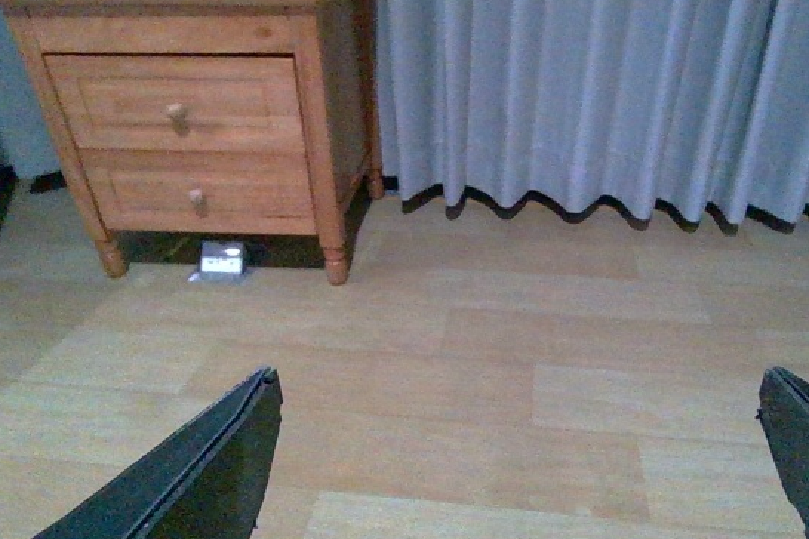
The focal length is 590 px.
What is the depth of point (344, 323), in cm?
98.7
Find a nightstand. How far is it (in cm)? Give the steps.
Location: (209, 98)
Edge pixels: (48, 127), (377, 122)
Size in the image = sqrt((377 - 48)^2 + (127 - 122)^2) = 329 px
Real size ≈ 52.7 cm
Distance = focal length * real size / size in the image = 590 * 52.7 / 329 = 94.5 cm
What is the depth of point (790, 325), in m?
0.992
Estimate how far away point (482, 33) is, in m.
1.027
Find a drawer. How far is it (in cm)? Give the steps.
Location: (169, 102)
Edge pixels: (62, 100), (299, 105)
Size in the image = sqrt((299 - 62)^2 + (105 - 100)^2) = 237 px
Real size ≈ 35.9 cm
Distance = focal length * real size / size in the image = 590 * 35.9 / 237 = 89.4 cm
